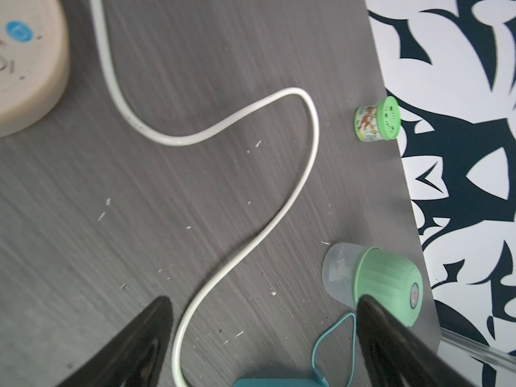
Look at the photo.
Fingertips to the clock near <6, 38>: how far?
18.4 centimeters away.
